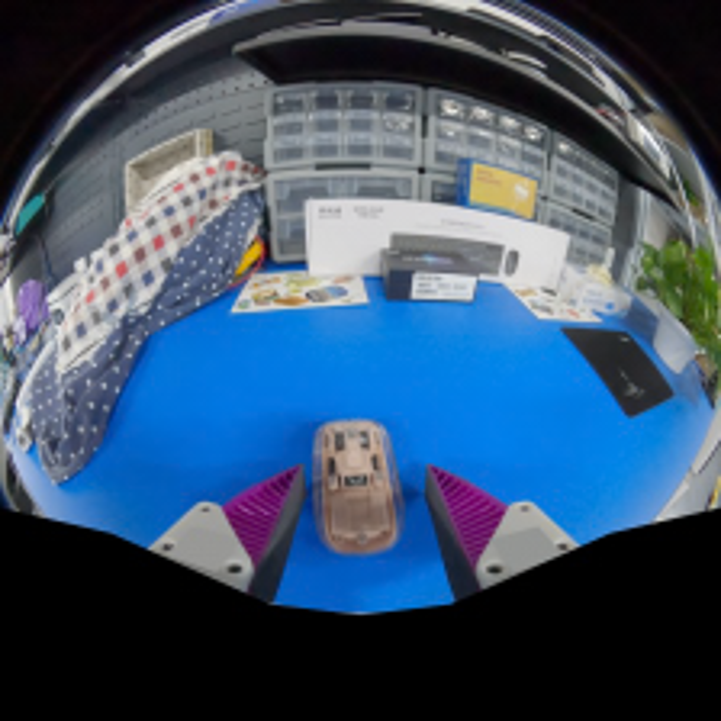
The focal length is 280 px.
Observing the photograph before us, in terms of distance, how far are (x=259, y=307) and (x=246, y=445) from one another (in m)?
0.249

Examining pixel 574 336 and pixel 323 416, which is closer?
pixel 323 416

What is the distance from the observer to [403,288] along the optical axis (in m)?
0.408

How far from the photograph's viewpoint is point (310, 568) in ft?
0.469

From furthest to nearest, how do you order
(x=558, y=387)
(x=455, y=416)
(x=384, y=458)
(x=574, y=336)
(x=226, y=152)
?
(x=226, y=152)
(x=574, y=336)
(x=558, y=387)
(x=455, y=416)
(x=384, y=458)

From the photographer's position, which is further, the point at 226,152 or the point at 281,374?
the point at 226,152

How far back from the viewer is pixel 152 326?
13.91 inches

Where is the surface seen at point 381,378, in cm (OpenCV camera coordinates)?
(2.1, 1.9, 29.0)

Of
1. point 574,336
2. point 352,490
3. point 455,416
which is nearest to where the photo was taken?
point 352,490

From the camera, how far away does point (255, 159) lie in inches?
19.98

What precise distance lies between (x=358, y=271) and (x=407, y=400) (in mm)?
297

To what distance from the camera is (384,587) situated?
0.435 feet

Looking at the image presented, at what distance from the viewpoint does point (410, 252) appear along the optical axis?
1.459 ft

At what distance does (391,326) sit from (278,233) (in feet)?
1.009

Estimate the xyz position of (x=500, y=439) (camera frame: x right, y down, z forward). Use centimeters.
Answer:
(12.5, 7.2, 22.5)

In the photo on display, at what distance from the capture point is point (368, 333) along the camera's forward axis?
0.356m

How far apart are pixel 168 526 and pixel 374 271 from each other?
1.562 ft

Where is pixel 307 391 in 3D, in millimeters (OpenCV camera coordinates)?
(-53, 31, 275)

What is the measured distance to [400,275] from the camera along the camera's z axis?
0.396 meters

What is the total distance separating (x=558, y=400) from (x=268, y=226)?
55.8cm

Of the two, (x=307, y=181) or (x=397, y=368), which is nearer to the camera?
(x=397, y=368)

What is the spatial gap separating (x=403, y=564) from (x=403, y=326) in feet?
0.937

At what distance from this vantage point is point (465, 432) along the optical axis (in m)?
0.233
